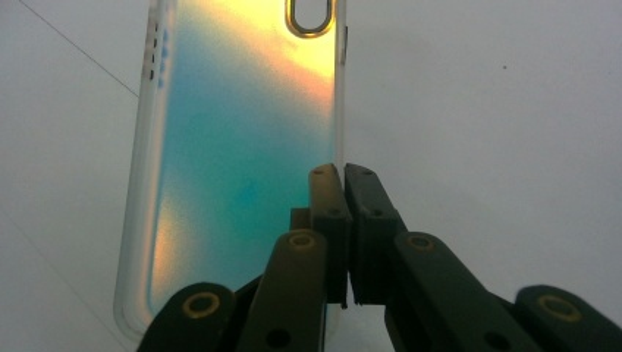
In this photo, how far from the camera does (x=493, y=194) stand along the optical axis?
0.157 m

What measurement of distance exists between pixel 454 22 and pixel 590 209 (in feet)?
0.411

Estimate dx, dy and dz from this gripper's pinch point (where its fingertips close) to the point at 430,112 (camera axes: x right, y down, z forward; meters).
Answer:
(0.057, -0.041, 0.061)

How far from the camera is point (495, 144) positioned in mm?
165

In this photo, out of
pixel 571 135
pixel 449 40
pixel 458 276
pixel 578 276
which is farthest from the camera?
pixel 449 40

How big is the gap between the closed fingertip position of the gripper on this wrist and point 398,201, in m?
0.058

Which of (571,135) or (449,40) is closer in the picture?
(571,135)

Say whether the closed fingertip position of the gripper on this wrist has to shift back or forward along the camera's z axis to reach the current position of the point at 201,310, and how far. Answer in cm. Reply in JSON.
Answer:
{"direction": "back", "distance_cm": 5.7}

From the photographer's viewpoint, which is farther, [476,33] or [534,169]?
[476,33]

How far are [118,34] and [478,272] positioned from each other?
249 millimetres

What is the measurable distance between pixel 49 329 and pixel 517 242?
0.223 meters

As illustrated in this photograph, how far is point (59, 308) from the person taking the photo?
15.1 centimetres

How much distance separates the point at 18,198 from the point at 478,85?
25.9cm

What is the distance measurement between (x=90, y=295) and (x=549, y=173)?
0.233 metres

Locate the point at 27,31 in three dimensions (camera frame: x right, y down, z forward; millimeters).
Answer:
(-185, -94, 208)

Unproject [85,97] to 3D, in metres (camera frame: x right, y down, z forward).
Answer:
(-0.134, -0.047, 0.189)

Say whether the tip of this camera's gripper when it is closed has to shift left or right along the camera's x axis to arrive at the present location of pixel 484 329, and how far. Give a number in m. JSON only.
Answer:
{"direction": "right", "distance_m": 0.018}

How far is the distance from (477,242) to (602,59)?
132 mm

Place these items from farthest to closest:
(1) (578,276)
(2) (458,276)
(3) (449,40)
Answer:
(3) (449,40), (1) (578,276), (2) (458,276)

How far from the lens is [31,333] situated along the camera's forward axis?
14.8cm

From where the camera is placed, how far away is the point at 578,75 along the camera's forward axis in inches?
6.93

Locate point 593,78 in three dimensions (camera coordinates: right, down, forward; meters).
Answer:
(0.156, -0.054, 0.175)

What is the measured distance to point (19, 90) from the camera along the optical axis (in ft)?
0.634

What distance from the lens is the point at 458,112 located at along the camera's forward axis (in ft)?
0.566

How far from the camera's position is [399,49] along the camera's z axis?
188 millimetres

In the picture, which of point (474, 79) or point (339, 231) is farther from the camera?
point (474, 79)

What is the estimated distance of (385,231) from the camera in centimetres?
7.4
